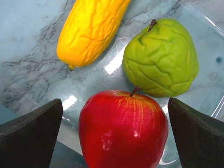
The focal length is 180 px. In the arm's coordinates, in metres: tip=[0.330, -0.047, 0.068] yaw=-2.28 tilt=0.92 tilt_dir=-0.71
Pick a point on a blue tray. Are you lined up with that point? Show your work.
Blue tray: at (16, 37)
Where the gripper would land if lowered vertically: (114, 102)
Offset right in the image ≈ -0.114 m
Offset up in the image ≈ 0.071 m
Image right, in the arm's axes = (cos(yaw), sin(yaw)) = (cos(-2.28), sin(-2.28)) = (-0.651, -0.759)
Image up, in the arm's axes = (-sin(yaw), cos(yaw)) = (0.759, -0.651)
Move = offset right · image right + offset up · image up = -0.114 · (-0.651, -0.759) + 0.071 · (0.759, -0.651) = (0.128, 0.040) m
Target = tip + move = (0.330, -0.047) + (0.128, 0.040) = (0.458, -0.007) m
Distance to move = √(0.128² + 0.040²) = 0.134 m
Lined up (within 0.02 m)? 0.134 ≥ 0.02, so no
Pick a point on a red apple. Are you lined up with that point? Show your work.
Red apple: at (123, 135)
Where the gripper would land if lowered vertically: (114, 102)
Offset right in the image ≈ 0.007 m
Offset up in the image ≈ -0.020 m
Image right, in the arm's axes = (cos(yaw), sin(yaw)) = (cos(-2.28), sin(-2.28)) = (-0.651, -0.759)
Image up, in the arm's axes = (-sin(yaw), cos(yaw)) = (0.759, -0.651)
Move = offset right · image right + offset up · image up = 0.007 · (-0.651, -0.759) + (-0.020) · (0.759, -0.651) = (-0.020, 0.008) m
Target = tip + move = (0.330, -0.047) + (-0.020, 0.008) = (0.310, -0.039) m
Distance to move = √((-0.020)² + 0.008²) = 0.022 m
Lined up (within 0.02 m)? 0.022 ≥ 0.02, so no
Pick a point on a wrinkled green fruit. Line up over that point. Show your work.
Wrinkled green fruit: at (161, 58)
Where the gripper would land if lowered vertically: (114, 102)
Offset right in the image ≈ 0.037 m
Offset up in the image ≈ 0.034 m
Image right, in the arm's axes = (cos(yaw), sin(yaw)) = (cos(-2.28), sin(-2.28)) = (-0.651, -0.759)
Image up, in the arm's axes = (-sin(yaw), cos(yaw)) = (0.759, -0.651)
Move = offset right · image right + offset up · image up = 0.037 · (-0.651, -0.759) + 0.034 · (0.759, -0.651) = (0.002, -0.050) m
Target = tip + move = (0.330, -0.047) + (0.002, -0.050) = (0.332, -0.097) m
Distance to move = √(0.002² + (-0.050)²) = 0.050 m
Lined up already (within 0.02 m)? 0.050 ≥ 0.02, so no
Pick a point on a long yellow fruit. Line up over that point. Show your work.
Long yellow fruit: at (98, 14)
Where the gripper would land if lowered vertically: (114, 102)
Offset right in the image ≈ -0.013 m
Offset up in the image ≈ 0.077 m
Image right, in the arm's axes = (cos(yaw), sin(yaw)) = (cos(-2.28), sin(-2.28)) = (-0.651, -0.759)
Image up, in the arm's axes = (-sin(yaw), cos(yaw)) = (0.759, -0.651)
Move = offset right · image right + offset up · image up = -0.013 · (-0.651, -0.759) + 0.077 · (0.759, -0.651) = (0.067, -0.040) m
Target = tip + move = (0.330, -0.047) + (0.067, -0.040) = (0.397, -0.087) m
Distance to move = √(0.067² + (-0.040)²) = 0.078 m
Lined up already (within 0.02 m)? 0.078 ≥ 0.02, so no
